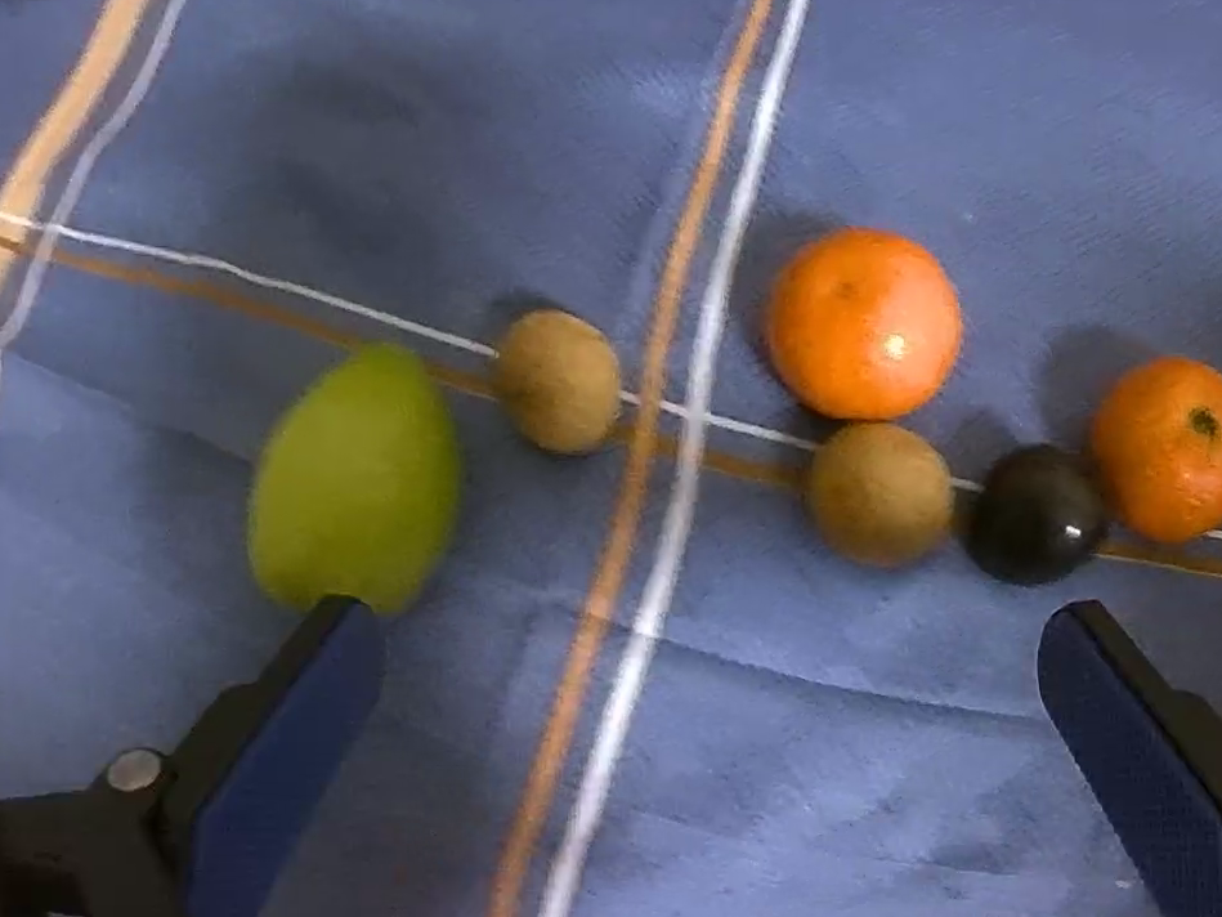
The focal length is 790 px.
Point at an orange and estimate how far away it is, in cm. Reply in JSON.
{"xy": [865, 314], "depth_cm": 13.5}
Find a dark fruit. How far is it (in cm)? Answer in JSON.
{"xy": [1037, 523], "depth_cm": 13.3}
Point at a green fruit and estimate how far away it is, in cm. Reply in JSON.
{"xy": [357, 477], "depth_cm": 12.1}
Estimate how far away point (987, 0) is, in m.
0.196
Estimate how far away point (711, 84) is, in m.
0.185
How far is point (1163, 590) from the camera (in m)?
0.141
